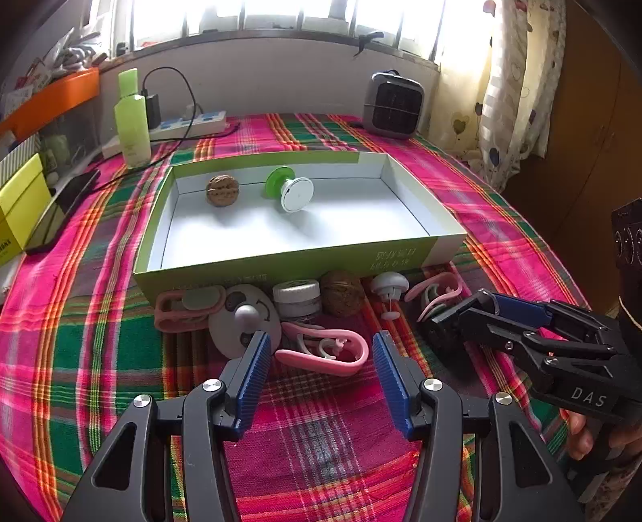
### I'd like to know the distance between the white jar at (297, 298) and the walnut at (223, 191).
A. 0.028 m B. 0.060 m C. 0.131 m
C

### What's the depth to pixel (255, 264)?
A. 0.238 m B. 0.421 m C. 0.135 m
C

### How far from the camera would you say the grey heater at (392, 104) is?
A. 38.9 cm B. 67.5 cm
A

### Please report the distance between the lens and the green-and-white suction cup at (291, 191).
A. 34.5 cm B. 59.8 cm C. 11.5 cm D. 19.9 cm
D

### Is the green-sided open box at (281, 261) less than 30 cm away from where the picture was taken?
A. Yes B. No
A

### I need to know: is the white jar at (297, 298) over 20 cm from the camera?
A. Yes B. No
B

